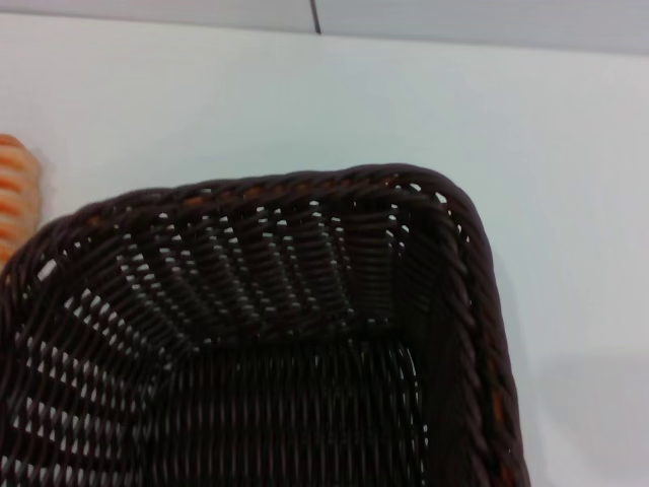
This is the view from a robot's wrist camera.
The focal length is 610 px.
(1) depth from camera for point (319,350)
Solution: 325 mm
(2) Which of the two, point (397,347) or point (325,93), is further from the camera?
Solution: Point (325,93)
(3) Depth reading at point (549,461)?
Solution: 289 mm
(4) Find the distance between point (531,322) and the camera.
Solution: 322 mm
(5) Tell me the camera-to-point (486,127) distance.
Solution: 390 mm
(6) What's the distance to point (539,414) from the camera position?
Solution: 300 mm
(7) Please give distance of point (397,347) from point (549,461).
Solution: 88 mm
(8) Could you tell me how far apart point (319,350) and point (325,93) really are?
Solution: 185 mm
